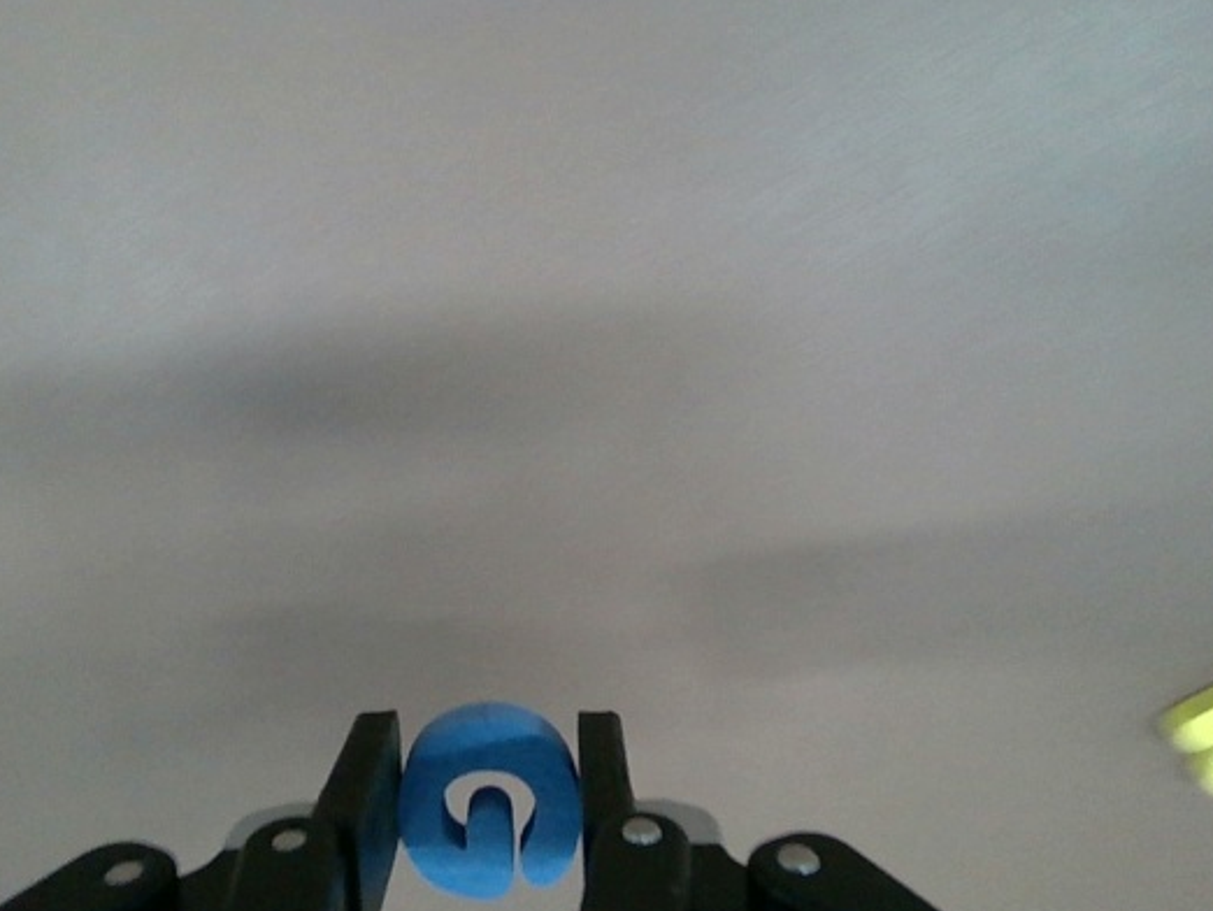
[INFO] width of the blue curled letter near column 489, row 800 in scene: 2.9cm.
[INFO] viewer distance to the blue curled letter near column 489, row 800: 14.2cm.
